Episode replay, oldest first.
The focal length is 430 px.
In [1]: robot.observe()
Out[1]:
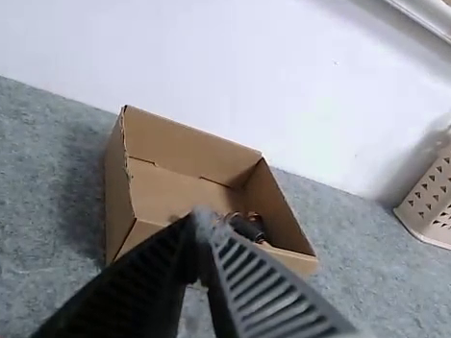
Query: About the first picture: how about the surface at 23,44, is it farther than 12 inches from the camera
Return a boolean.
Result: true
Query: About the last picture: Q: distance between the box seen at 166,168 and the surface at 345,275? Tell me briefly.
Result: That's roughly 8.2 inches.
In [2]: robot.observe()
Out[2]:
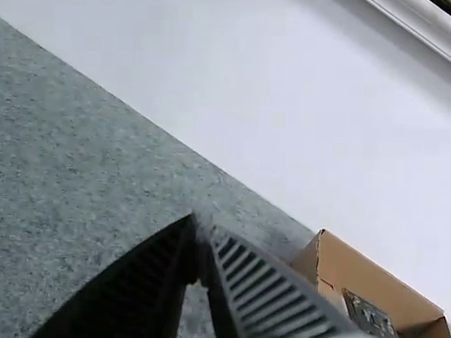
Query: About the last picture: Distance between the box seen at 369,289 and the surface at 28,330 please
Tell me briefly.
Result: ~12.6 inches
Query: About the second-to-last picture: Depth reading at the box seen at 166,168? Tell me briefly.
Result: It's 16.8 inches away.
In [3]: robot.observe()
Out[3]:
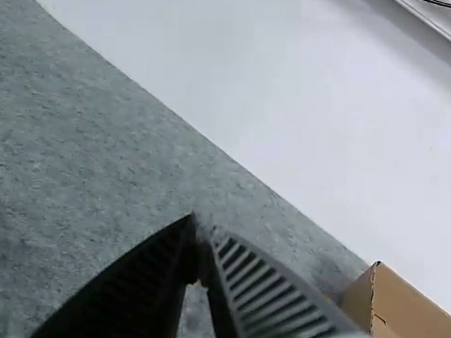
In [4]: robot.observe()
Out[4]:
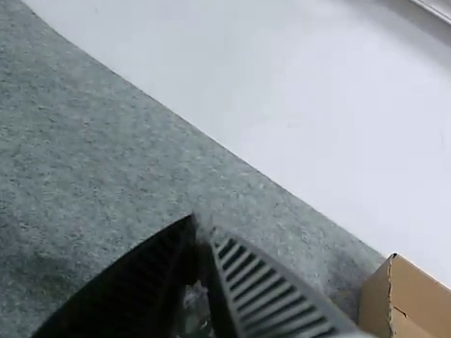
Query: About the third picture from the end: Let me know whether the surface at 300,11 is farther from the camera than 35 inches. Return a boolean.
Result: false
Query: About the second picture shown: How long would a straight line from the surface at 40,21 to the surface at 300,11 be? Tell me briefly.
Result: About 11.4 inches apart.
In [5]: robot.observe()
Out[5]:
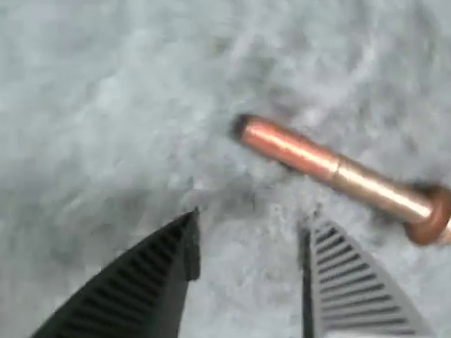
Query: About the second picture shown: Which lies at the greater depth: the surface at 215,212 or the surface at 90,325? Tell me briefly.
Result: The surface at 215,212 is further away.
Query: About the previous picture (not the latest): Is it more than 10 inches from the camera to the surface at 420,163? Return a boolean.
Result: true
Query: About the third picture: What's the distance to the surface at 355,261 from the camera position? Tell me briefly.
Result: About 19.6 inches from the camera.
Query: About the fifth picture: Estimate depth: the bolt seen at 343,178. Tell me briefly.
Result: About 5.3 inches from the camera.
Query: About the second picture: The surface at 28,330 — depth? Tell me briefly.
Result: Looks like 9.8 inches.
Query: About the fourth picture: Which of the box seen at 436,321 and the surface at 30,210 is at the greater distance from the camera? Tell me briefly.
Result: The farther one is the box seen at 436,321.
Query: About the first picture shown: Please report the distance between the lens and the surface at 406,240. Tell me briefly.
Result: I'd estimate 23.5 inches.
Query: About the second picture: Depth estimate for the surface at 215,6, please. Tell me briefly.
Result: Its depth is about 17.5 inches.
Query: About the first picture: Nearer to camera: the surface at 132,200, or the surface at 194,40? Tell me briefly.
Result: the surface at 132,200
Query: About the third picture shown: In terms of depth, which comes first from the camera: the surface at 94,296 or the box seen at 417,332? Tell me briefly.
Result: Closer: the surface at 94,296
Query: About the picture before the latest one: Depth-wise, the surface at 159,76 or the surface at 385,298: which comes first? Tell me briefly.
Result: The surface at 385,298 is nearer.
